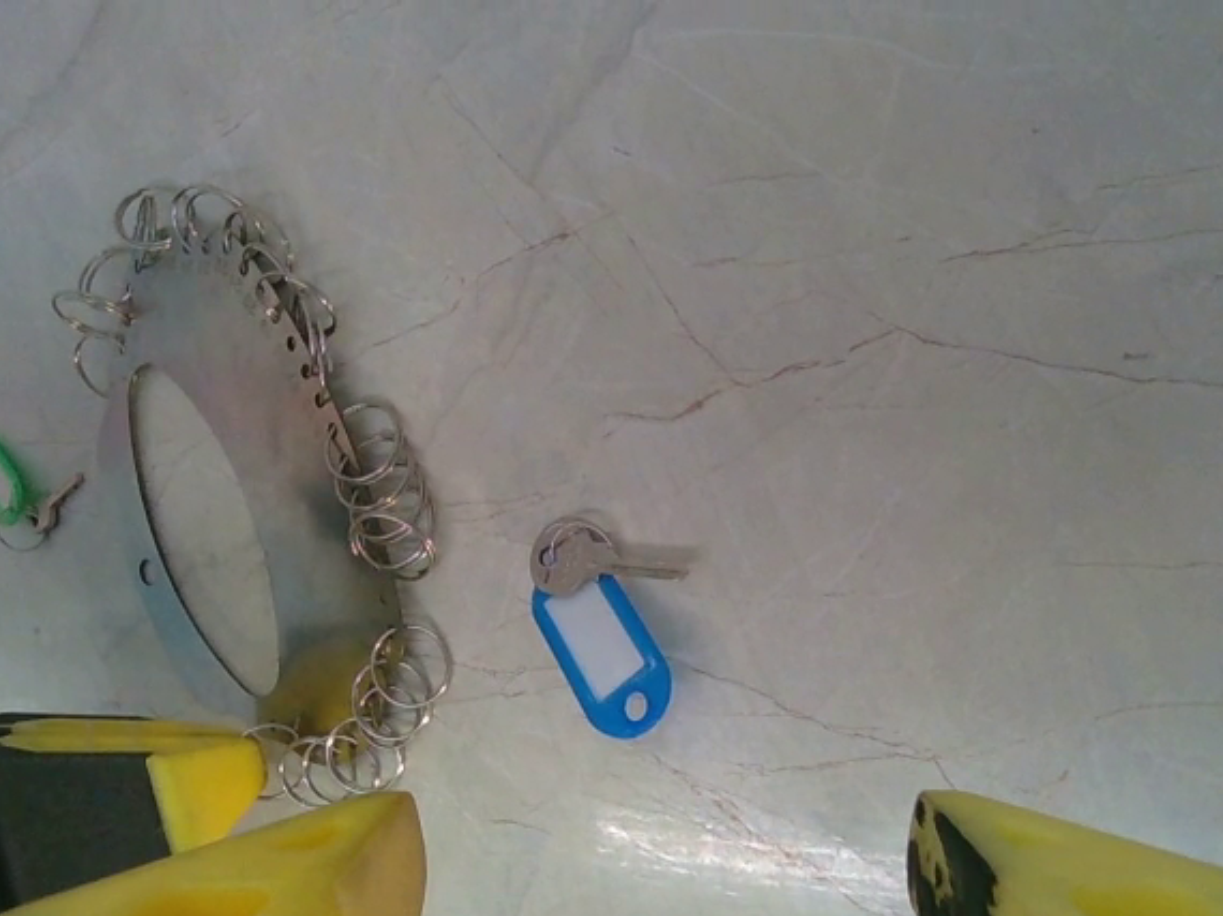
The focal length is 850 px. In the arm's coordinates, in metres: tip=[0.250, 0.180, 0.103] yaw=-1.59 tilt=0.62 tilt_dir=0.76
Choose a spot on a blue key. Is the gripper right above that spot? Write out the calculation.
Blue key: pixel (597, 644)
Spot straight below the gripper: (861, 671)
Error right in the image ~ -0.058 m
Error up in the image ~ 0.004 m
Image right, in the arm's axes = (cos(yaw), sin(yaw)) = (cos(-1.59), sin(-1.59)) = (-0.019, -1.000)
Image up, in the arm's axes = (-sin(yaw), cos(yaw)) = (1.000, -0.019)
Move = error right * image right + error up * image up = -0.058 * (-0.019, -1.000) + 0.004 * (1.000, -0.019) = (0.005, 0.058) m
New position = tip + move = (0.250, 0.180) + (0.005, 0.058) = (0.255, 0.238) m
Distance to move = sqrt(0.005**2 + 0.058**2) = 0.058 m
Lined up (within 0.02 m)? 0.058 >= 0.02, so no
